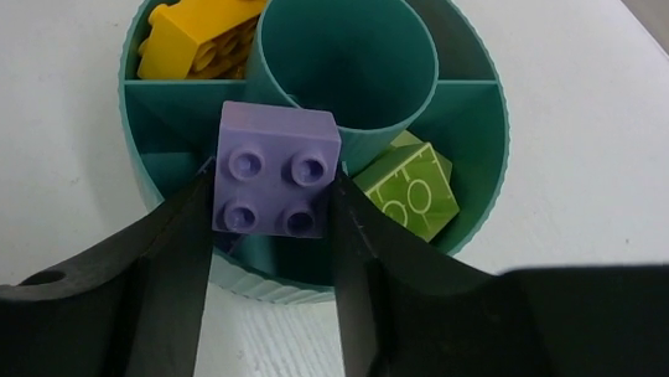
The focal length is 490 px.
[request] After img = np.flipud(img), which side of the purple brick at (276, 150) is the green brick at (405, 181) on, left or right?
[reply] right
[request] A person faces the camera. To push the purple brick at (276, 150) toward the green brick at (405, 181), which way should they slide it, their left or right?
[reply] left
